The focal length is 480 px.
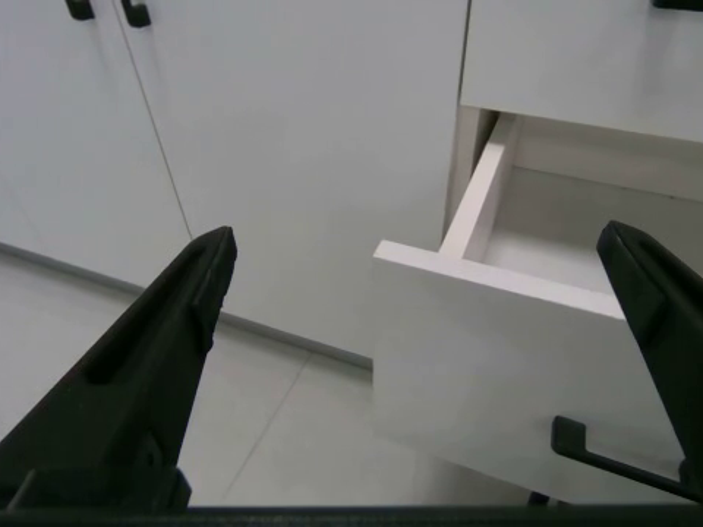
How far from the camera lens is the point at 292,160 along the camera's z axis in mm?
549

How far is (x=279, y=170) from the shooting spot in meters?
0.565

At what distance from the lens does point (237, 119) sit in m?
0.546

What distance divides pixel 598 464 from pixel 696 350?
247 mm

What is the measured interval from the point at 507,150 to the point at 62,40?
527 millimetres

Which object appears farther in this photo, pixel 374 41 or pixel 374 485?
pixel 374 485

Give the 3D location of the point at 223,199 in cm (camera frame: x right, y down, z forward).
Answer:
(-16.5, -8.2, 63.0)

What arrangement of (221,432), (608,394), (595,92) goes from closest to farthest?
(608,394) < (595,92) < (221,432)

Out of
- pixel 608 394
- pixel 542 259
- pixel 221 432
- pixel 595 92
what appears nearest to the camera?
pixel 608 394

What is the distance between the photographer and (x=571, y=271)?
0.514 meters

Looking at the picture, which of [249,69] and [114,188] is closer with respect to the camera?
[249,69]

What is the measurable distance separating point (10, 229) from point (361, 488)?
76.2 centimetres

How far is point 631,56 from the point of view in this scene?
1.181 feet

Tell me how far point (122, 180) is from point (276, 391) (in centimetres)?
39.3

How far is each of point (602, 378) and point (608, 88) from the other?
24.8 centimetres

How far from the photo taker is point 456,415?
1.134ft

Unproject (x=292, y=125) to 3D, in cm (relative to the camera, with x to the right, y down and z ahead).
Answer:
(-6.3, -14.9, 52.1)

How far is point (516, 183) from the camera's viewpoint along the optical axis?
0.621 meters

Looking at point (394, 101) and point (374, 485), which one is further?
point (374, 485)

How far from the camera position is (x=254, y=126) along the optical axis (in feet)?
1.781

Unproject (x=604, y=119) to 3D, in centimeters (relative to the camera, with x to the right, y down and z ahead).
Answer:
(21.7, -12.4, 39.5)

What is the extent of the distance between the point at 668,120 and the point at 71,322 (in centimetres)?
96.9

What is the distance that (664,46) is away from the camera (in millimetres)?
348
